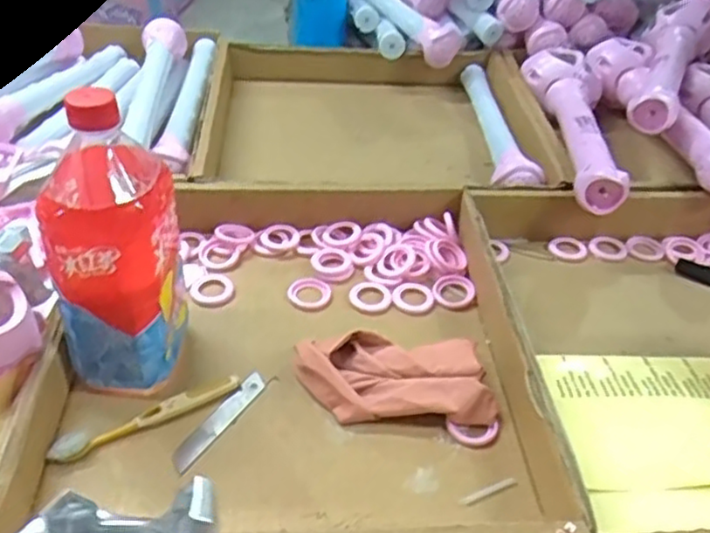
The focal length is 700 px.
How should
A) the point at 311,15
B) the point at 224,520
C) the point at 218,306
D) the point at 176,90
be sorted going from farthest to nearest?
the point at 311,15 → the point at 176,90 → the point at 218,306 → the point at 224,520

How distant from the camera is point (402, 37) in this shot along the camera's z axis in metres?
0.901

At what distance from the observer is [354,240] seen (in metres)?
0.668

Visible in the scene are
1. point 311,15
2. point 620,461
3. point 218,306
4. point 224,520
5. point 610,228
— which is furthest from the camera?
point 311,15

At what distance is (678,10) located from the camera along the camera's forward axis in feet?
2.919

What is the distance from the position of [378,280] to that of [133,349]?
23.3 centimetres

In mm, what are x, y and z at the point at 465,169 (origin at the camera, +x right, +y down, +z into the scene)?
(126, -110, 793)

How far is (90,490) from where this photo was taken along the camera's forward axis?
0.456 m

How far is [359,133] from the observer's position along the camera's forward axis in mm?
831

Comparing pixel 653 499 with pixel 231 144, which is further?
pixel 231 144

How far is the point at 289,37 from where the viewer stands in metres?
1.049

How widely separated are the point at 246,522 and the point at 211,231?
12.08 inches

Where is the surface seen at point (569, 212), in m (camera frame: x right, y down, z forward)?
(0.213, -0.053, 0.694)

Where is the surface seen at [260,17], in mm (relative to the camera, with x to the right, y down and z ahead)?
(-150, -396, 1119)

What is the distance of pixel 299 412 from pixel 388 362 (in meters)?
0.077

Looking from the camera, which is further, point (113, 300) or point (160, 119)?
point (160, 119)

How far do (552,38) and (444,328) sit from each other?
49.4 cm

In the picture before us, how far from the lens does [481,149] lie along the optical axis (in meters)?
0.827

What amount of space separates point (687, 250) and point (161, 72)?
24.18 inches

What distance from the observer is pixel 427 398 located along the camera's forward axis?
0.508 meters

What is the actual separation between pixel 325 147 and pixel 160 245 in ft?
1.303

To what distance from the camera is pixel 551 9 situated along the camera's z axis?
37.53 inches

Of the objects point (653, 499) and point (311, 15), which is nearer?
point (653, 499)
